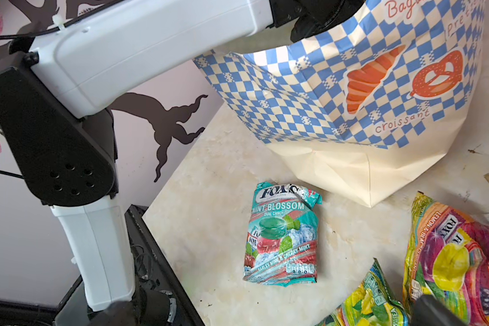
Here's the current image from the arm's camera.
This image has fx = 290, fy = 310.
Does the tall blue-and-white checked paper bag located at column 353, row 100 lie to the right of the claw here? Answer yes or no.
yes
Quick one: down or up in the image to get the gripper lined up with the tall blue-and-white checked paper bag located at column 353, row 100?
up
